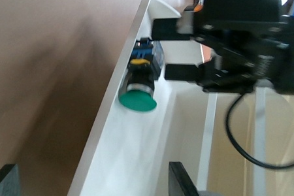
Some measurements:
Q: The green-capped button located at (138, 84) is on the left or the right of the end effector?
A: Right
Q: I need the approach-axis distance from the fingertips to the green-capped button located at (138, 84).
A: 93 mm
